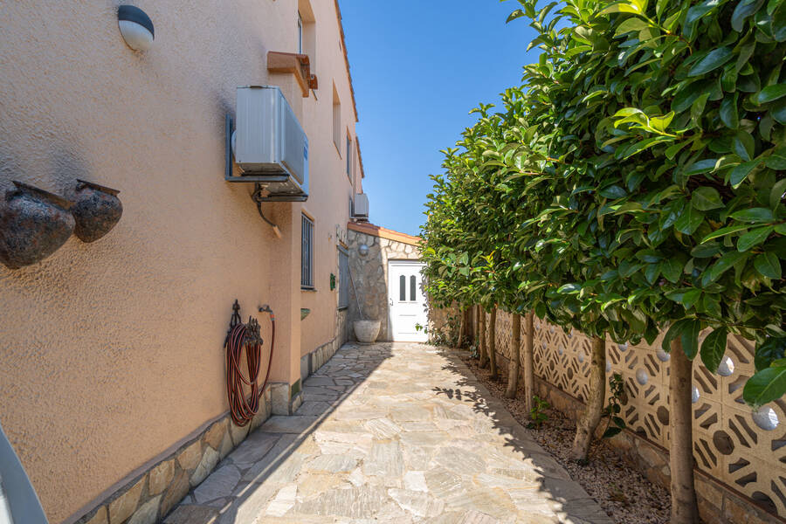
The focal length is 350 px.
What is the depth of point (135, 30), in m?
1.729
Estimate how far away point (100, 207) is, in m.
1.455
